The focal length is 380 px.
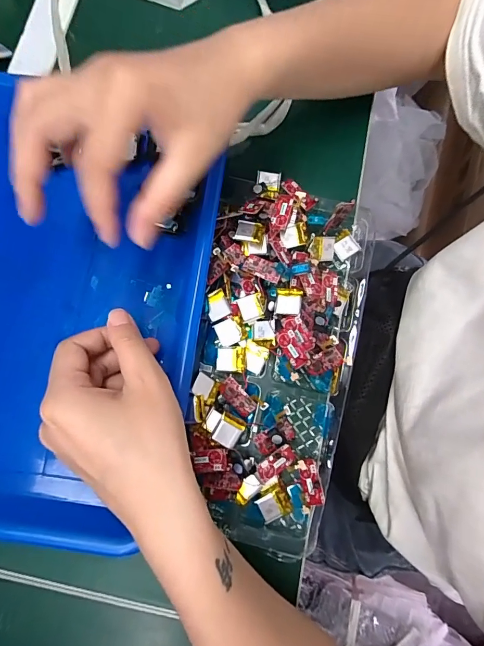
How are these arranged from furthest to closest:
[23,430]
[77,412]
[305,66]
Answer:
1. [23,430]
2. [305,66]
3. [77,412]

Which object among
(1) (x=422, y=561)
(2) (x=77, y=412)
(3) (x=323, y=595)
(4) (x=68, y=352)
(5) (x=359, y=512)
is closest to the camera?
(2) (x=77, y=412)

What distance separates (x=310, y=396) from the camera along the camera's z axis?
11.22 inches

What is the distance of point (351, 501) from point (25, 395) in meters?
0.334

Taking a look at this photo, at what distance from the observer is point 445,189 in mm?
400

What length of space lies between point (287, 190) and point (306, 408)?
0.558 feet

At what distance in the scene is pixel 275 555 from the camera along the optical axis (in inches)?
10.10

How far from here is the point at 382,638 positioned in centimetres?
71.6

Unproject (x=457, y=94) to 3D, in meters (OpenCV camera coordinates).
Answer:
(0.166, -0.175, 0.295)

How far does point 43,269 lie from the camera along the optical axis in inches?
11.72

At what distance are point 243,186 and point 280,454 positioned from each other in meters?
0.217

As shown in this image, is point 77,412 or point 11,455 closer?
point 77,412

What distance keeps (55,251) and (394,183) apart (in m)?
0.726

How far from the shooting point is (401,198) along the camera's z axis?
31.70 inches

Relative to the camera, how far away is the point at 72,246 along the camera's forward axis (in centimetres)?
29.6

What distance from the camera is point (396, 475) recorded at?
0.357m

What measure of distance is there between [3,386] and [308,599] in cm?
73.7

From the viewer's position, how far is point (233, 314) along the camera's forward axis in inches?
11.36

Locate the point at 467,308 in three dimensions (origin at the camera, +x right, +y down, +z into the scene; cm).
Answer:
(16.6, -1.1, 28.3)

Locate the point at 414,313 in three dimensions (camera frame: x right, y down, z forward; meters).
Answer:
(0.150, -0.008, 0.334)

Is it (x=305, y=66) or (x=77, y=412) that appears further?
(x=305, y=66)

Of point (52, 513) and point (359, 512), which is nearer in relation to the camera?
point (52, 513)

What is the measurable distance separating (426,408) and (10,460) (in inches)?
11.92
